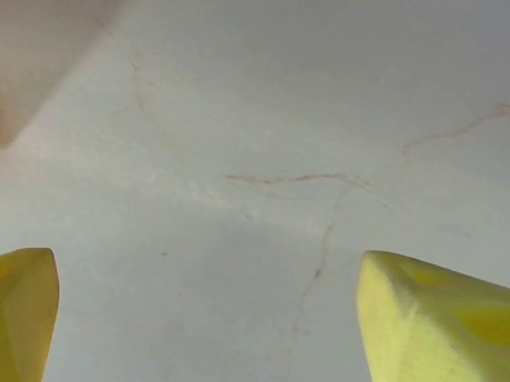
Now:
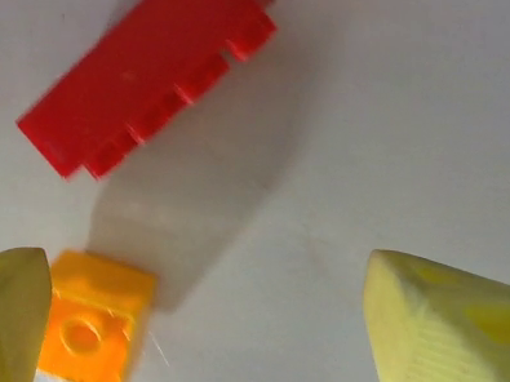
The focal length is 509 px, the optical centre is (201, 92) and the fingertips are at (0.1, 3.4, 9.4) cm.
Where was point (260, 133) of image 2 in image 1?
out of view
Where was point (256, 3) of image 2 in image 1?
out of view
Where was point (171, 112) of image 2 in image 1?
out of view
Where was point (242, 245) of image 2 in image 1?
[75, 82]
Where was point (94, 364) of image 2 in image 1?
out of view
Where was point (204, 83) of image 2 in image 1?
out of view
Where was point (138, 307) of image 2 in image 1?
out of view
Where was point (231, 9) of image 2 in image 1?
out of view
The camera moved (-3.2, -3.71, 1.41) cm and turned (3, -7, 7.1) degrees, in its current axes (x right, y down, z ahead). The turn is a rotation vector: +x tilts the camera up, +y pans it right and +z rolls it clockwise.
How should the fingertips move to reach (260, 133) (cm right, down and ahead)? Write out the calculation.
Same point in image 1: out of view, so can't triangulate
Estimated depth ≈ 14.2 cm
Right of the camera = (x - centre x) * depth / focal length = (260 - 201) * 14.2 / 509 = 1.6 cm
Down from the camera = (y - centre y) * depth / focal length = (133 - 92) * 14.2 / 509 = 1.1 cm
Offset = (right, down, depth) - fingertips = (1.6, 1.1, 14.2) - (0.1, 3.4, 9.4) = (1.5, -2.3, 4.8) cm
Would closing now pinch that exact spot? no
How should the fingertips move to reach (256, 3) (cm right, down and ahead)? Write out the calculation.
Same point in image 1: out of view, so can't triangulate
Estimated depth ≈ 10.7 cm
Right of the camera = (x - centre x) * depth / focal length = (256 - 201) * 10.7 / 509 = 1.2 cm
Down from the camera = (y - centre y) * depth / focal length = (3 - 92) * 10.7 / 509 = -1.9 cm
Offset = (right, down, depth) - fingertips = (1.2, -1.9, 10.7) - (0.1, 3.4, 9.4) = (1.1, -5.3, 1.3) cm
Would closing now pinch that exact spot? no
